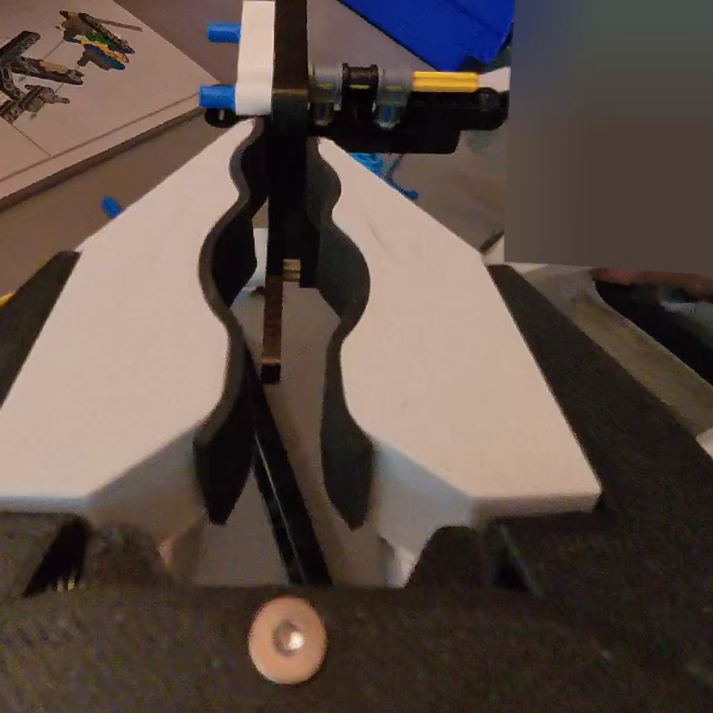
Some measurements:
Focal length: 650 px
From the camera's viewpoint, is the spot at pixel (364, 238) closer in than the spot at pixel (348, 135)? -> yes
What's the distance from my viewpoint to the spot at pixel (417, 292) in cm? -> 9.1
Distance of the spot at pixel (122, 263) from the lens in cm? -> 9.0
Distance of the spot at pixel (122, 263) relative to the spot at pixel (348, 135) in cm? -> 8.0
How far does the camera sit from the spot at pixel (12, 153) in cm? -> 20.9
